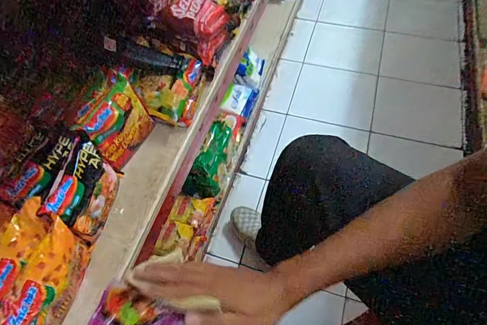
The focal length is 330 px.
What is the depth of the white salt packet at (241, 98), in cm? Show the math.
Endpoints: (245, 85), (232, 115)
Real span ≈ 11.1 cm
Span in the image = √((245 - 232)² + (115 - 85)²) = 33 px
Depth = focal length × real span / span in the image = 330 × 11.1 / 33 = 111.0 cm
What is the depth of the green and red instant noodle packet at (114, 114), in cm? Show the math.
Endpoints: (93, 84), (142, 143)
Real span ≈ 12.4 cm
Span in the image = √((142 - 93)² + (143 - 84)²) = 77 px
Depth = focal length × real span / span in the image = 330 × 12.4 / 77 = 53.1 cm
